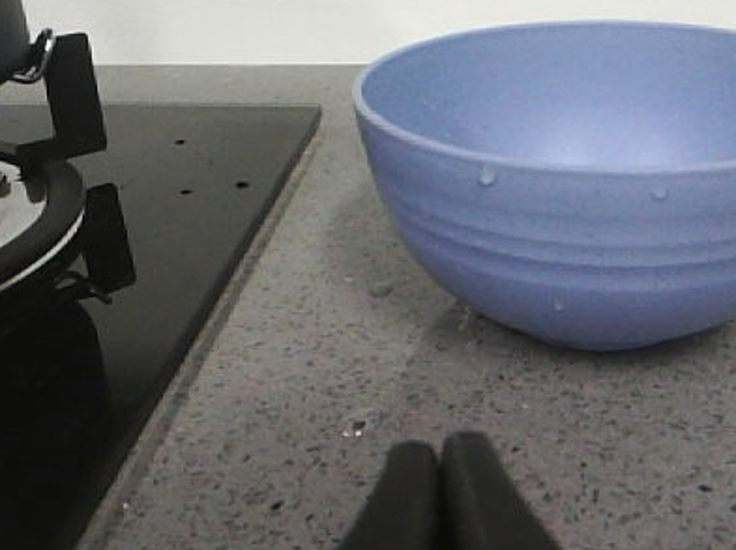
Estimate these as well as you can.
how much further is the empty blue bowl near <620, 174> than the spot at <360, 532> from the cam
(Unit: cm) 10.3 cm
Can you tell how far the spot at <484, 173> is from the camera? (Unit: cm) 21.2 cm
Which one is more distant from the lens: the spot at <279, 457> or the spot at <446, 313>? the spot at <446, 313>
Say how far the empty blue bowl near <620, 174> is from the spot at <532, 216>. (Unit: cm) 2.5 cm
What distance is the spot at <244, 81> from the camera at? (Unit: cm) 54.9 cm
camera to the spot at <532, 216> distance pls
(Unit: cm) 21.1 cm
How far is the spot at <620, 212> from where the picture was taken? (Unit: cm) 19.8 cm
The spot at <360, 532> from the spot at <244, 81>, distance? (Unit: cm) 48.5 cm
